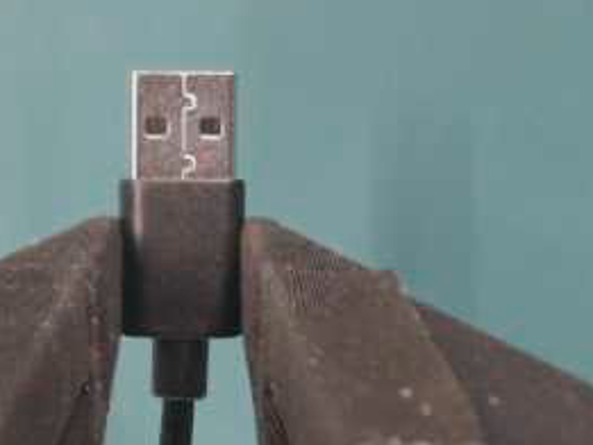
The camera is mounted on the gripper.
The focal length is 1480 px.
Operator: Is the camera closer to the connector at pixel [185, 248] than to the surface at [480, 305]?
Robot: yep
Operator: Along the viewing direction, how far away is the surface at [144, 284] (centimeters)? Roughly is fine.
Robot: 16
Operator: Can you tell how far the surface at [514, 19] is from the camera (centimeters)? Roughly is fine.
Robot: 21
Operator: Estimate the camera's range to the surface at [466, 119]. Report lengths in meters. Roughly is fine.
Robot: 0.21
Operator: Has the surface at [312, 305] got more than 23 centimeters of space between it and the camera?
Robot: nope
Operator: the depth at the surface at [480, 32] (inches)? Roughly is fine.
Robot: 8
